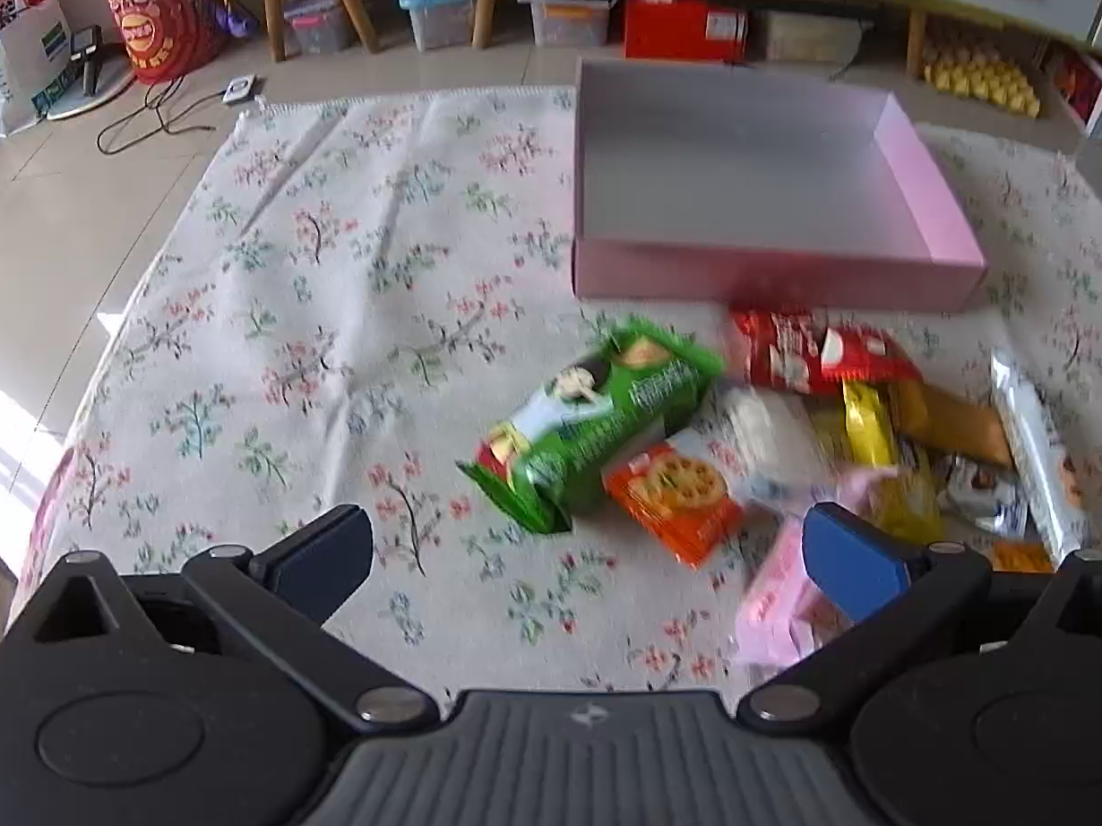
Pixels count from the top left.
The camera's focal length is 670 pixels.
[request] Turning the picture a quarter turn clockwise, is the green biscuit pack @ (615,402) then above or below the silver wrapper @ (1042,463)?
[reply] Above.
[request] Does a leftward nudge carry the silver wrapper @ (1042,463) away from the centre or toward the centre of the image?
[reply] Toward the centre.
